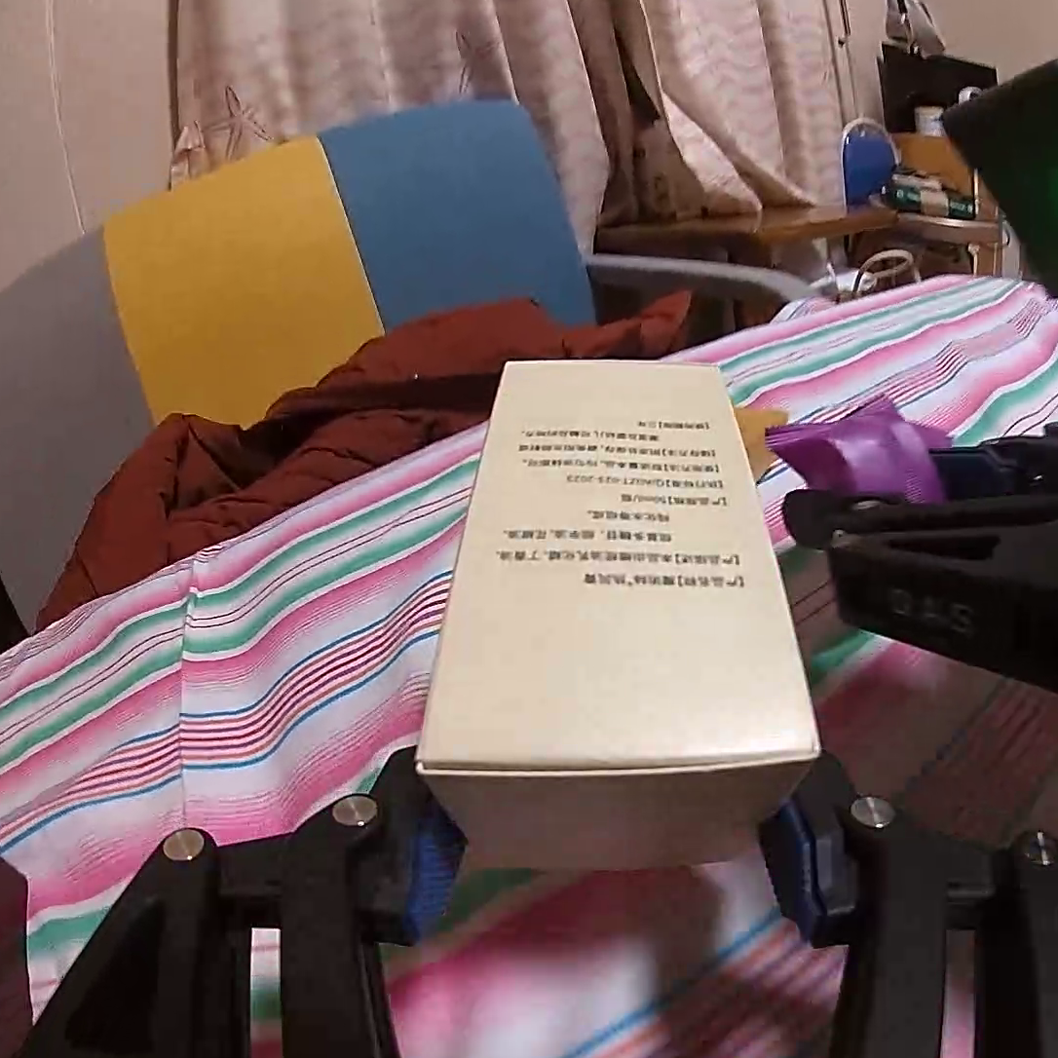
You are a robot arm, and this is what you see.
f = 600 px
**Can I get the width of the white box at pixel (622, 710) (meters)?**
0.052 meters

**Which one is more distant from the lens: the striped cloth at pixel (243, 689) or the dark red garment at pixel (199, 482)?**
The dark red garment

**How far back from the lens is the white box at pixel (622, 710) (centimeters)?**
7.6 centimeters

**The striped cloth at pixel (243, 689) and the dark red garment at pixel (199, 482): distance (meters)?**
0.341 meters

